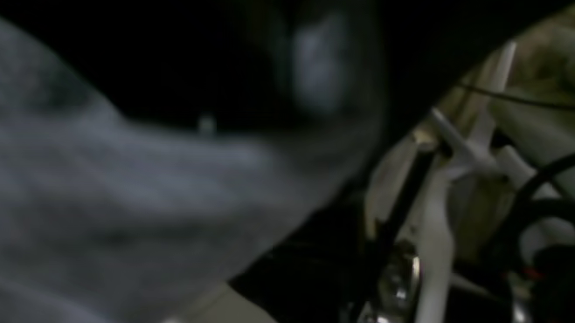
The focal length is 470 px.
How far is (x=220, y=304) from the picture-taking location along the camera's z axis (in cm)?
29.5

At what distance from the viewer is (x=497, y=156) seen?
1.14 meters

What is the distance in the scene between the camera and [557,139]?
3.034 ft

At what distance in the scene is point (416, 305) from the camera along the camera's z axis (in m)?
0.21

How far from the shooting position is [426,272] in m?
0.21

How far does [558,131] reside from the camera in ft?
3.03
